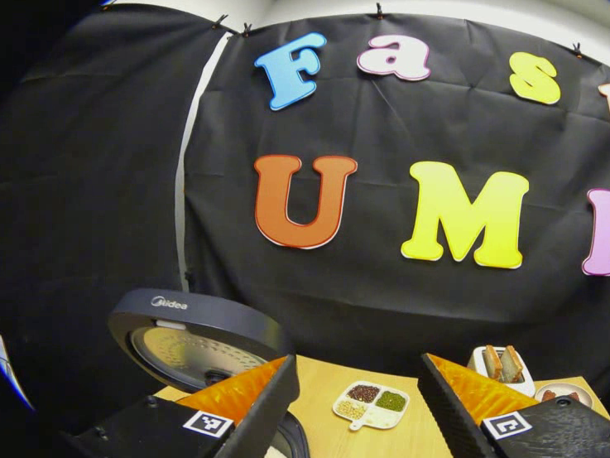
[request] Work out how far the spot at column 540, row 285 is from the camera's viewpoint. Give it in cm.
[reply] Approx. 47.7 cm
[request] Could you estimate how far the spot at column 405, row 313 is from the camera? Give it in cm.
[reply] Approx. 63.8 cm
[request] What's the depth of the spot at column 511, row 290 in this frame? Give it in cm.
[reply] Approx. 52.6 cm
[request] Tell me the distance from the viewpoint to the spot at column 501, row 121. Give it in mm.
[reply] Approx. 525 mm
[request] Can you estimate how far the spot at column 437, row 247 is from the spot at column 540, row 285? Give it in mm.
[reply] Approx. 326 mm
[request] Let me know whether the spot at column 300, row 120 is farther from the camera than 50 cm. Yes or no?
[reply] Yes
